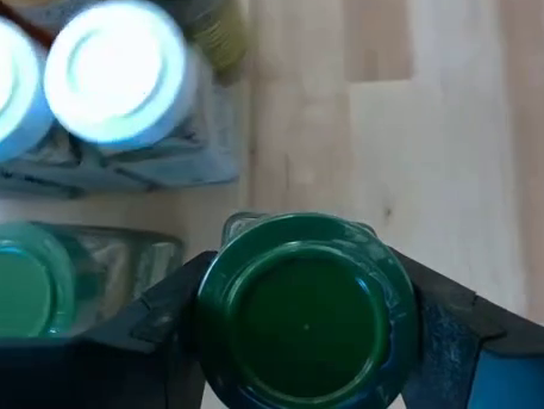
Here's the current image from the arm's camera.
the white-lidded jar at (118, 70) grasp width = 4 centimeters.
range to the white-lidded jar at (118, 70) = 11 centimeters.
sensor-to-standing green-lidded jars at (1, 295) distance = 10 centimeters.
